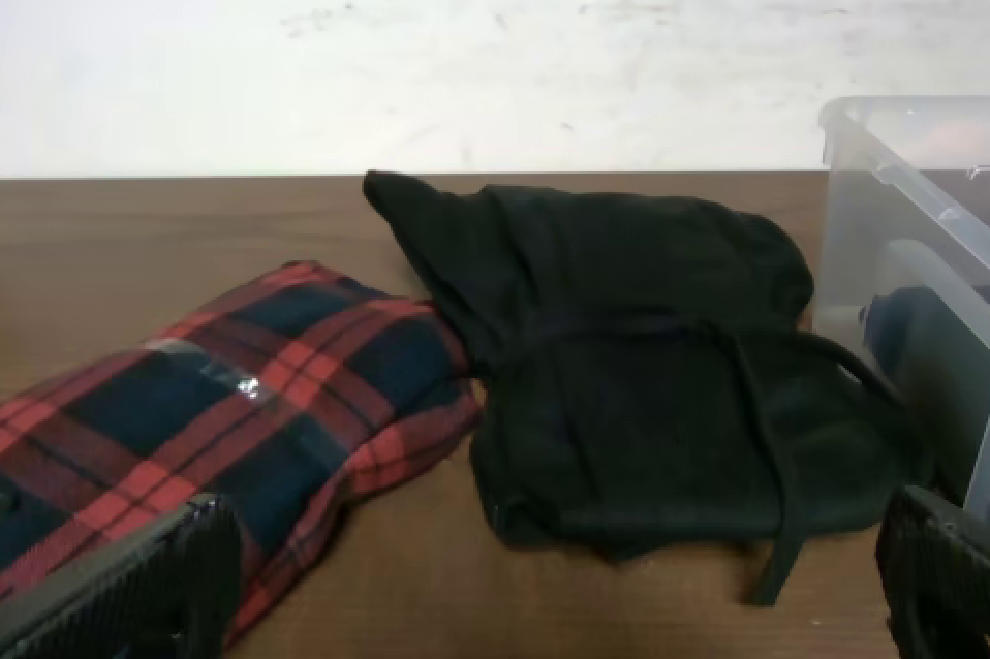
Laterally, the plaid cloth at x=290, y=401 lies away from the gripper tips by 107 millimeters left.
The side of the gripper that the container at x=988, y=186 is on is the right.
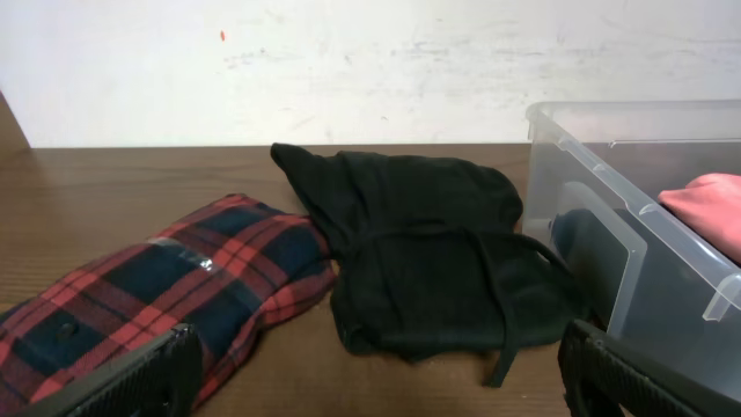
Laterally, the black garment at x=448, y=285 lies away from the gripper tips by 53 millimeters right.
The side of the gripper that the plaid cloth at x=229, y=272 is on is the left.
